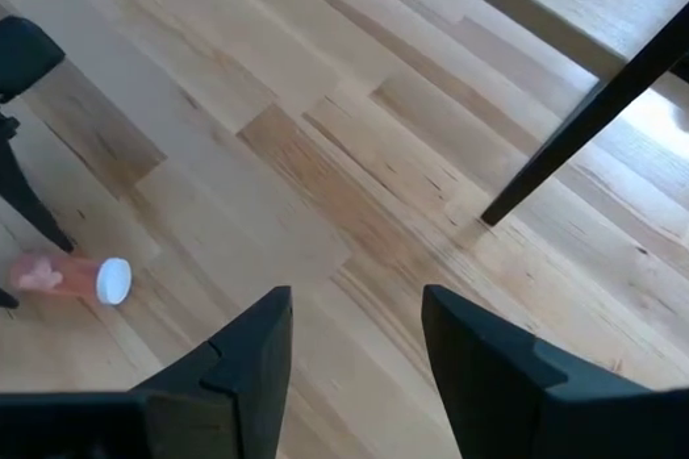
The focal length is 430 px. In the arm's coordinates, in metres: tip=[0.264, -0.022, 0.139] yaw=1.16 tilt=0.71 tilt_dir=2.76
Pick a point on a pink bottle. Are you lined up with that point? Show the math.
Pink bottle: pixel (50, 274)
Where the gripper would land if lowered straight down: (346, 349)
Gap right in the image ≈ -0.182 m
Gap up in the image ≈ 0.043 m
Image right, in the arm's axes = (cos(yaw), sin(yaw)) = (cos(1.16), sin(1.16)) = (0.399, 0.917)
Image up, in the arm's axes = (-sin(yaw), cos(yaw)) = (-0.917, 0.399)
Move = gap right · image right + gap up · image up = -0.182 · (0.399, 0.917) + 0.043 · (-0.917, 0.399) = (-0.112, -0.150) m
Target = tip + move = (0.264, -0.022) + (-0.112, -0.150) = (0.152, -0.172) m
Distance to move = √((-0.112)² + (-0.150)²) = 0.187 m
Lined up (within 0.02 m)? 0.187 ≥ 0.02, so no
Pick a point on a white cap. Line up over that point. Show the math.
White cap: pixel (115, 270)
Where the gripper would land if lowered straight down: (346, 349)
Gap right in the image ≈ -0.135 m
Gap up in the image ≈ 0.042 m
Image right, in the arm's axes = (cos(yaw), sin(yaw)) = (cos(1.16), sin(1.16)) = (0.399, 0.917)
Image up, in the arm's axes = (-sin(yaw), cos(yaw)) = (-0.917, 0.399)
Move = gap right · image right + gap up · image up = -0.135 · (0.399, 0.917) + 0.042 · (-0.917, 0.399) = (-0.092, -0.107) m
Target = tip + move = (0.264, -0.022) + (-0.092, -0.107) = (0.172, -0.129) m
Distance to move = √((-0.092)² + (-0.107)²) = 0.141 m
Lined up already (within 0.02 m)? 0.141 ≥ 0.02, so no
